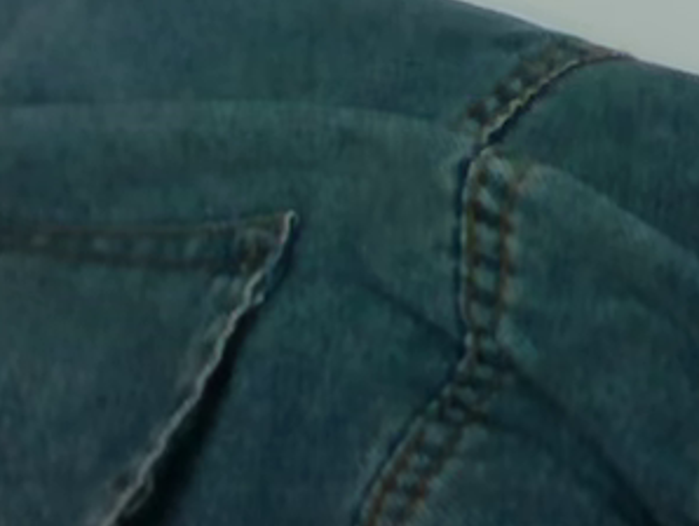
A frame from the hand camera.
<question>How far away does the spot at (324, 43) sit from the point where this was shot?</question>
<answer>It's about 29.9 cm away.</answer>
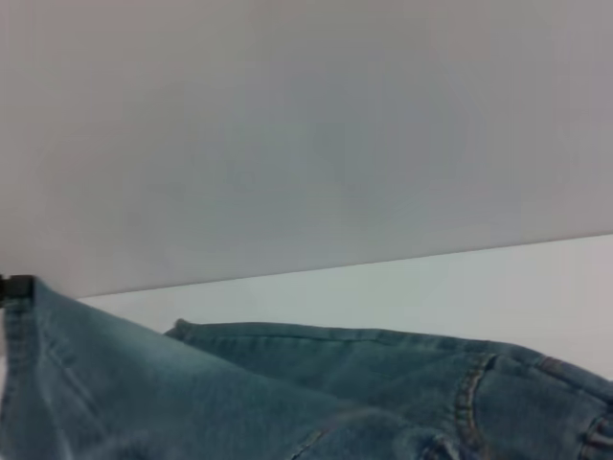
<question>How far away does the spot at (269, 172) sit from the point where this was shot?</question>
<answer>It's about 53.8 cm away.</answer>
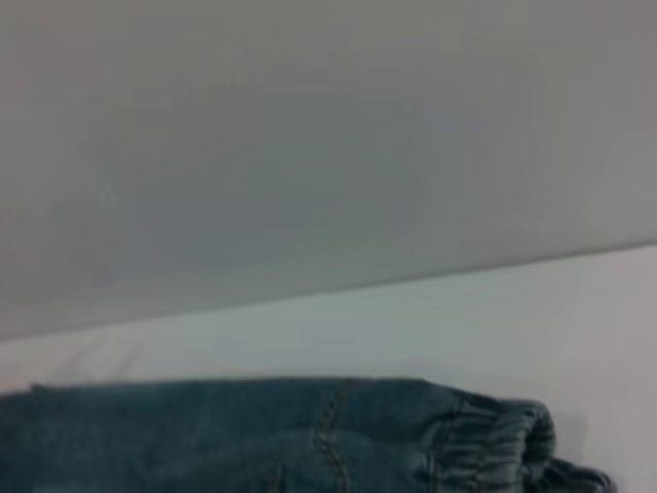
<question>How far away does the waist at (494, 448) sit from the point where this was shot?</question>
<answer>It's about 27.9 cm away.</answer>
